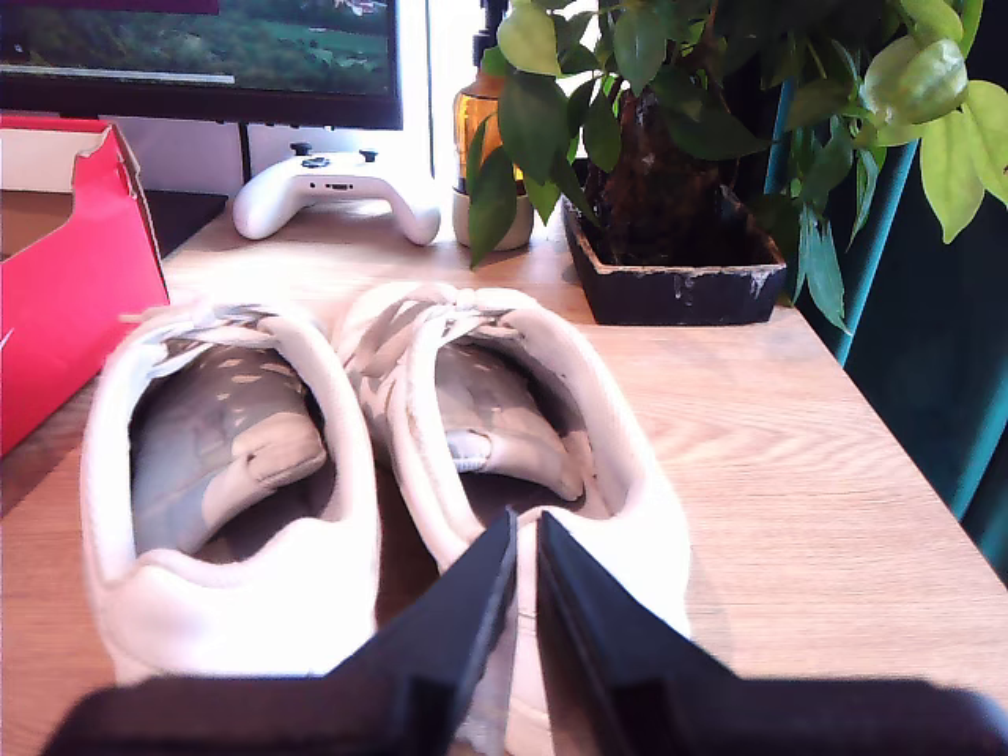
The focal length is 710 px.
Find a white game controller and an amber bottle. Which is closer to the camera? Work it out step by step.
White game controller: at (339, 197), depth ≈ 56.9 cm
Amber bottle: at (473, 126), depth ≈ 49.2 cm
Comparison: 49.2 < 56.9
Answer: amber bottle
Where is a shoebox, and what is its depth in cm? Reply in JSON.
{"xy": [73, 268], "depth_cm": 36.1}
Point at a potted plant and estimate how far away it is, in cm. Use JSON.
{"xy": [679, 238], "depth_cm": 50.3}
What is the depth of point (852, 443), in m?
0.36
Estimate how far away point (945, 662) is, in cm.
25.6
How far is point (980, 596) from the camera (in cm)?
28.0
